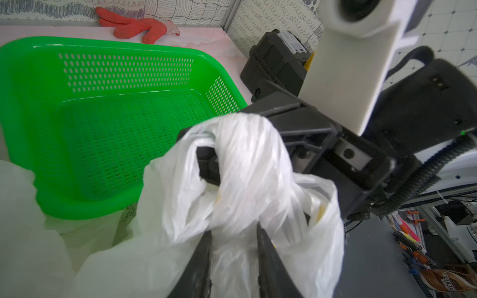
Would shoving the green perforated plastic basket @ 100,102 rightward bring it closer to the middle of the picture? yes
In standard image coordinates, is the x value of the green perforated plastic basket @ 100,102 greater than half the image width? no
